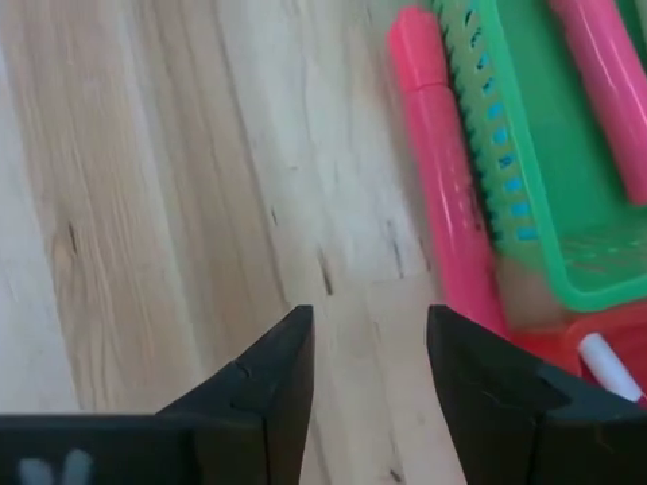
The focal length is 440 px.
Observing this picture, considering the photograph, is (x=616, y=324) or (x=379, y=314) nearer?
(x=616, y=324)

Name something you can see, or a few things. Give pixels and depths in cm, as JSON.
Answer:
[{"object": "pink marker", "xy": [444, 202], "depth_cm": 14.4}]

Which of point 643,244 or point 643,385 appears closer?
point 643,244

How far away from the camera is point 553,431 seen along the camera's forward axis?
5.5 cm

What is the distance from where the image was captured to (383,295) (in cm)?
15.7

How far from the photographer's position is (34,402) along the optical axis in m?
0.150

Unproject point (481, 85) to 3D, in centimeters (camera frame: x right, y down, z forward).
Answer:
(4.6, -4.6, 12.6)

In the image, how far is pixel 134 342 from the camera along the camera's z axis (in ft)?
0.501

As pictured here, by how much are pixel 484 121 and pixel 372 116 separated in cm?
4.3

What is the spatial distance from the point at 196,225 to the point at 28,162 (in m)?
0.062

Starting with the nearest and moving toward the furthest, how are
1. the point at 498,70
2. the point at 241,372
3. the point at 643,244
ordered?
the point at 241,372 < the point at 498,70 < the point at 643,244

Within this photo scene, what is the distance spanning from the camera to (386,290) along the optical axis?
0.515 ft

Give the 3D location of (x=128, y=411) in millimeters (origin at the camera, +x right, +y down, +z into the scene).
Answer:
(-68, 59, 152)

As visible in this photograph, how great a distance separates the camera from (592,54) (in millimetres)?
146

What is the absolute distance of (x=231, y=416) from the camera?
0.057m

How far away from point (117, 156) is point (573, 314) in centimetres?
15.2

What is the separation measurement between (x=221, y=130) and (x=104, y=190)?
46 millimetres

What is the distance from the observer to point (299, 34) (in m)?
0.159
